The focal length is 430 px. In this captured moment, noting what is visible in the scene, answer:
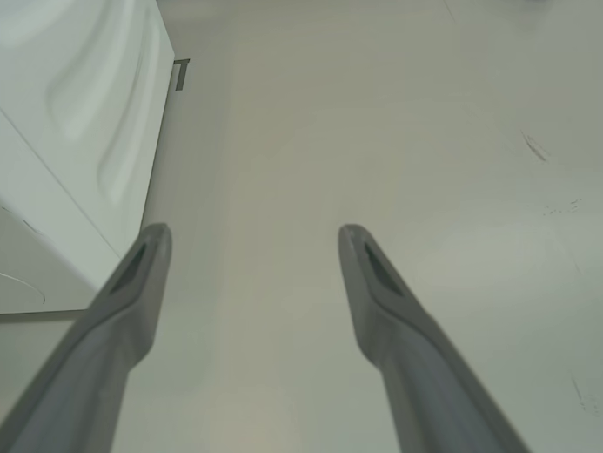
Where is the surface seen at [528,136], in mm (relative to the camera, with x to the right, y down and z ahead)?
(275, -111, 568)

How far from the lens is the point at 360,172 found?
554 mm

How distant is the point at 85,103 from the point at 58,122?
0.197ft

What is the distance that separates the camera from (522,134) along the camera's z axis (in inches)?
22.44

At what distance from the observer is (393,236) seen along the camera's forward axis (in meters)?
0.494

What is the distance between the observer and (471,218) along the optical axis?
50.1cm

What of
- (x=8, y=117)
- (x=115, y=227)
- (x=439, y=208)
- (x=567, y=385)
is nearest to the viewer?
(x=8, y=117)

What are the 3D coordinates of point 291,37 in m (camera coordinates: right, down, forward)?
(-0.022, -0.334, 0.760)

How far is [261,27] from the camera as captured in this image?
2.609 ft

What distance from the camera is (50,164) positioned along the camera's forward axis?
0.319 meters

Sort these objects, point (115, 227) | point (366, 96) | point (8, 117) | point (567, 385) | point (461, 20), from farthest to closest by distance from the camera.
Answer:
point (461, 20)
point (366, 96)
point (115, 227)
point (567, 385)
point (8, 117)

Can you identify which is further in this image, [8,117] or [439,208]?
[439,208]

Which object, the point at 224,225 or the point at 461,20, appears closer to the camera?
the point at 224,225

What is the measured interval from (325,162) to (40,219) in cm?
36.2

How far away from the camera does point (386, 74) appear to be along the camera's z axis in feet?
2.190

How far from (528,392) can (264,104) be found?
49.0cm

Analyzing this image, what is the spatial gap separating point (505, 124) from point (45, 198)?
0.543m

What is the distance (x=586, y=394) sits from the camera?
15.22 inches

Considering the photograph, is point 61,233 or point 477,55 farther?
point 477,55

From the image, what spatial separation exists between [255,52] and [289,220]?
38.2 centimetres

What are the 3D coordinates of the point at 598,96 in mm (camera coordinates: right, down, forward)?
(376, -167, 599)

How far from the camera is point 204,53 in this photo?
0.766 meters

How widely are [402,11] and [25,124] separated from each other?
2.230ft
